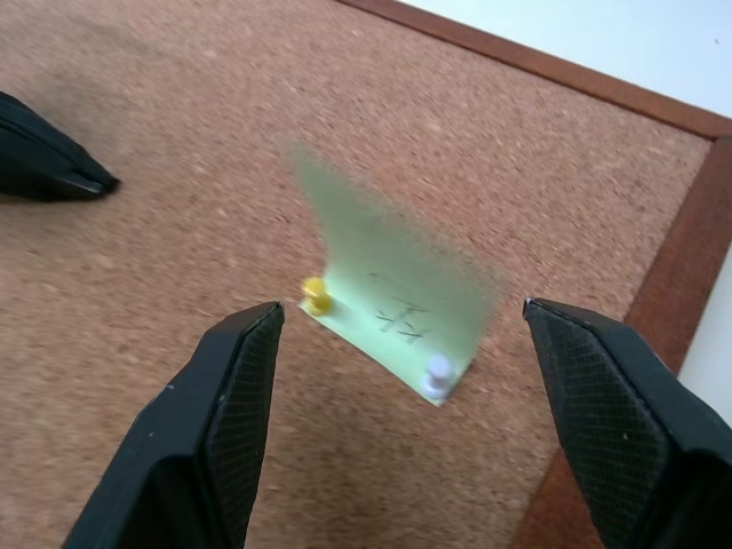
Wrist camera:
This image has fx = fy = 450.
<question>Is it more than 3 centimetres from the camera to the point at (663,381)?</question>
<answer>yes</answer>
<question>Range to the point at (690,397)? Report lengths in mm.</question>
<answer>The z-distance from the camera to the point at (690,397) is 64 millimetres.</answer>
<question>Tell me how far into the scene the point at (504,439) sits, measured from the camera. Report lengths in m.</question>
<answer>Seen from the camera, the point at (504,439) lies at a depth of 0.116 metres.</answer>
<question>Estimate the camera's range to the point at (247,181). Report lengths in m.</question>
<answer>From where the picture was taken, the point at (247,181) is about 0.171 metres away.</answer>
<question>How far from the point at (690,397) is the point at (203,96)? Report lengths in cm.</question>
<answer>The real-world distance between the point at (203,96) and the point at (690,397) is approximately 20.8 centimetres.</answer>
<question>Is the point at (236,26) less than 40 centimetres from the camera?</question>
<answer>yes</answer>
